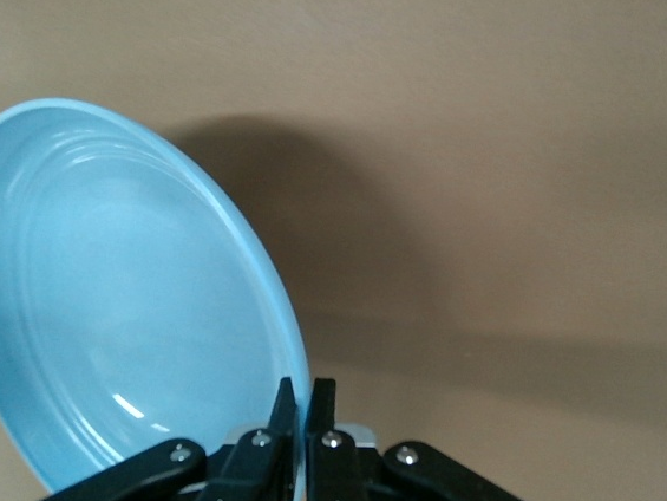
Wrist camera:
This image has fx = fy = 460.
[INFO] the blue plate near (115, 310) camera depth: 22 cm
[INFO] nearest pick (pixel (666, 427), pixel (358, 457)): Pixel (358, 457)
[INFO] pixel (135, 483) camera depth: 10 cm
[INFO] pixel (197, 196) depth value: 18 cm
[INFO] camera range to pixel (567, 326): 18 cm
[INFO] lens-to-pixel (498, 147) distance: 16 cm
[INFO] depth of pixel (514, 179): 17 cm
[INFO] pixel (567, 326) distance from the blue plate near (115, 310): 20 cm
